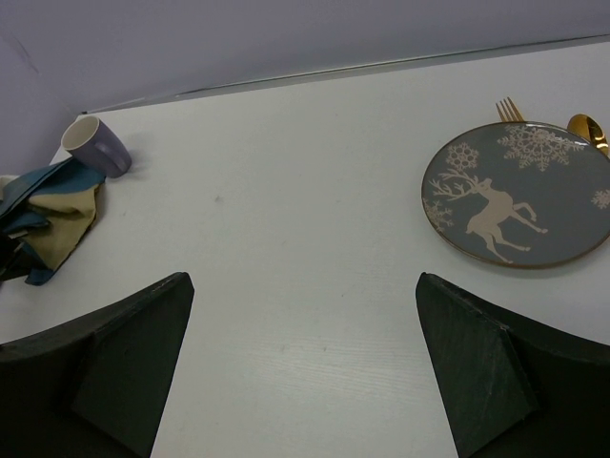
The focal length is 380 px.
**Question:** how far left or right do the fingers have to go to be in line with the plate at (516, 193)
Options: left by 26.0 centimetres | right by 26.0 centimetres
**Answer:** right by 26.0 centimetres

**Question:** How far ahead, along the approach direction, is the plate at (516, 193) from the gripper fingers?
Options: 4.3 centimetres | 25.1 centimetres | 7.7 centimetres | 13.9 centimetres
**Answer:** 25.1 centimetres

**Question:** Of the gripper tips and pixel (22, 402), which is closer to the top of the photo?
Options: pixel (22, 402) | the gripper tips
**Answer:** the gripper tips

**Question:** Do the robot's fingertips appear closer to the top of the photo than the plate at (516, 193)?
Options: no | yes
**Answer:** no

